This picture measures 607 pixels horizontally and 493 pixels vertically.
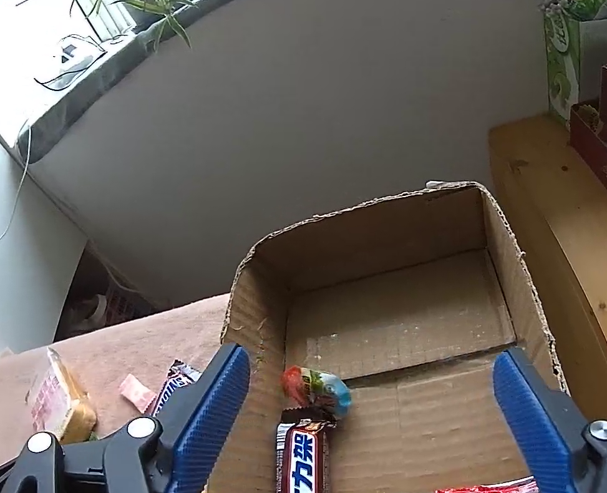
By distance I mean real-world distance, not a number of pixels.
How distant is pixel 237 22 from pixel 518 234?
65.1 cm

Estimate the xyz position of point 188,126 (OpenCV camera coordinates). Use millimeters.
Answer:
(-218, -219, 669)

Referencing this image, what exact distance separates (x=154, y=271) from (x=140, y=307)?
144 mm

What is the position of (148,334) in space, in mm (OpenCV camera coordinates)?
(-156, 85, 353)

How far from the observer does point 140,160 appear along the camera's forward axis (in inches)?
28.24

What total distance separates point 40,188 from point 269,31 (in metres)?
0.636

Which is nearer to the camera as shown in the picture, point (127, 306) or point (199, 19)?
point (199, 19)

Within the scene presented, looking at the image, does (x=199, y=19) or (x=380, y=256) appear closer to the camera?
(x=380, y=256)

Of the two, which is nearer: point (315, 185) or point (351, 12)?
point (351, 12)

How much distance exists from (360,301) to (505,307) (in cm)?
9.9

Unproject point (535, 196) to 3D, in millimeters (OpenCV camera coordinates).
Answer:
(372, -84, 539)

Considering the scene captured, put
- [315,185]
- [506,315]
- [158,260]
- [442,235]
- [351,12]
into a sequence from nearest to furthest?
1. [506,315]
2. [442,235]
3. [351,12]
4. [315,185]
5. [158,260]

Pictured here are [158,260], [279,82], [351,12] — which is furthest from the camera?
[158,260]

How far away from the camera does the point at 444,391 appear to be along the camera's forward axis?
0.657 feet

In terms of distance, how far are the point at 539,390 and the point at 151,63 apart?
686mm

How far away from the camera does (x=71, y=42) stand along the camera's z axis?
89.7 centimetres

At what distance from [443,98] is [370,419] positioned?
60.4 cm

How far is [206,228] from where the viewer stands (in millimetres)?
863

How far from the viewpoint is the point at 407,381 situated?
0.707 feet

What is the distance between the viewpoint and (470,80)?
60.2 centimetres

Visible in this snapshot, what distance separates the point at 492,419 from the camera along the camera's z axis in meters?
0.177

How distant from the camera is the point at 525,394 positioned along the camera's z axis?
3.19 inches

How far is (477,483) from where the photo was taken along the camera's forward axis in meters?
0.159
